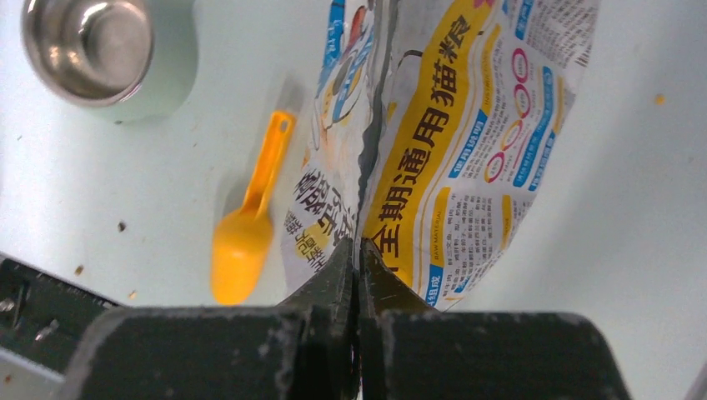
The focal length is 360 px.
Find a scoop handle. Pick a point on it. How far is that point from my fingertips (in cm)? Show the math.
Where the fingertips would meet: pixel (354, 243), depth ≈ 14.9 cm
Scoop handle: pixel (281, 127), depth ≈ 36.1 cm
Ahead = object depth - fingertip depth = 36.1 - 14.9 = 21.2 cm
Right of the fingertips ≈ -7.5 cm
Down from the fingertips ≈ -9.2 cm
Straight-line distance = √(ahead² + right² + down²) = √(21.2² + (-7.5)² + (-9.2)²) = 24.3 cm
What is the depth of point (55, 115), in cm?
41.2
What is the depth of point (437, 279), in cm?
18.4
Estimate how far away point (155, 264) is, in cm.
42.2
